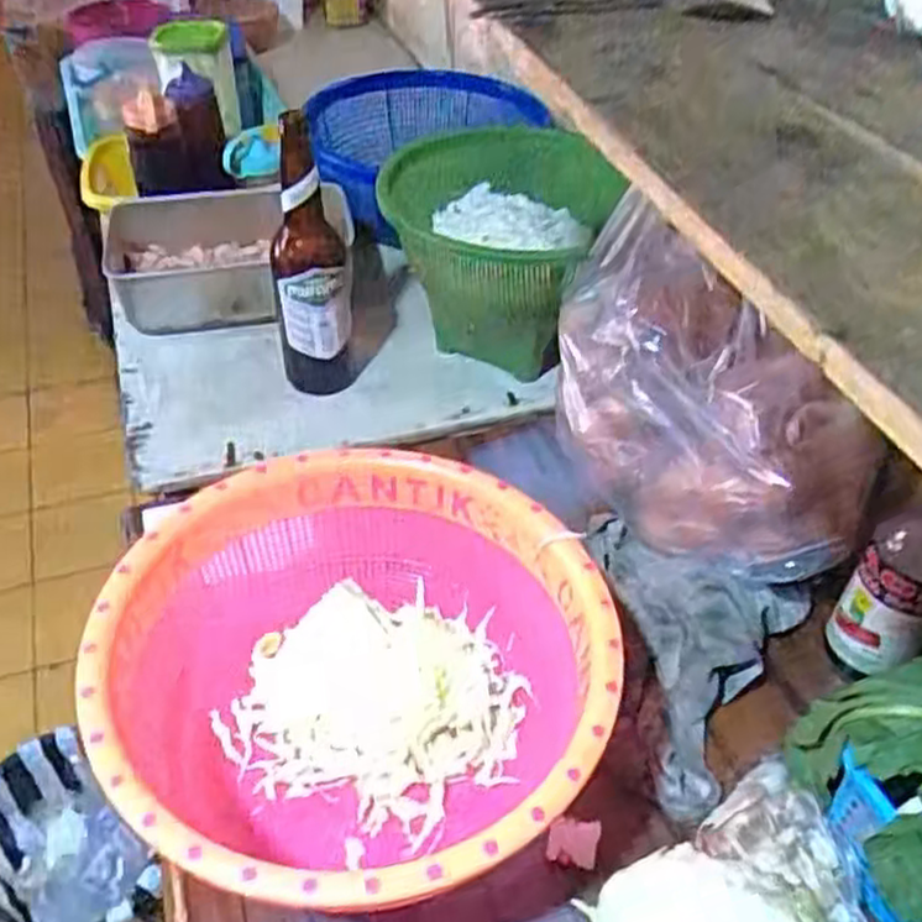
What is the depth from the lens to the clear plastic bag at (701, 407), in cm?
75.3
